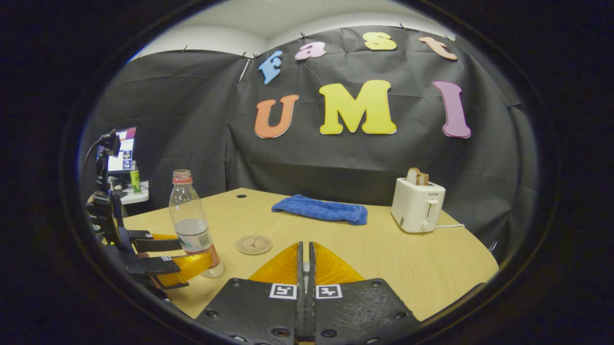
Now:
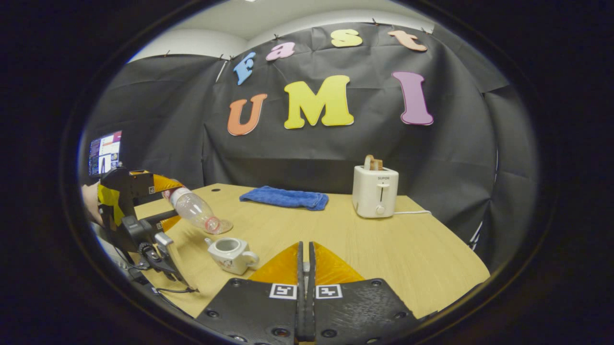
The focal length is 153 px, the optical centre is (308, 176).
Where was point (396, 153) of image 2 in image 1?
[436, 165]
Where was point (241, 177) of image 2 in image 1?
[268, 182]
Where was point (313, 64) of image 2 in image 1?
[349, 67]
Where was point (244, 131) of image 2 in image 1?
[274, 133]
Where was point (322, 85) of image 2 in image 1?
[361, 89]
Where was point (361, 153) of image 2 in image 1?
[403, 165]
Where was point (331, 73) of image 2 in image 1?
[370, 77]
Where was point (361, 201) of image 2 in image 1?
[407, 217]
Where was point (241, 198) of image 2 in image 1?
[273, 208]
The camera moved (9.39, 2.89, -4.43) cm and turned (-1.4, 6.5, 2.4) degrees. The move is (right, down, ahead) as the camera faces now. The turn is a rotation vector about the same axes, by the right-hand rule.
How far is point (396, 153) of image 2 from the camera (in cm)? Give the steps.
Match in image 1: (436, 165)
Lens distortion: too large to triangulate
Depth ≈ 56.0 cm
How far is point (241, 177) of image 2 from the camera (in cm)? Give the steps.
Match in image 1: (268, 182)
Lens distortion: small
Corrected for the turn = (268, 182) rotated by (1.4, -6.5, -2.4) degrees = (249, 181)
Disparity in x = 249 − 241 = 8 px, too small to triangulate
Depth ≈ 90.0 cm
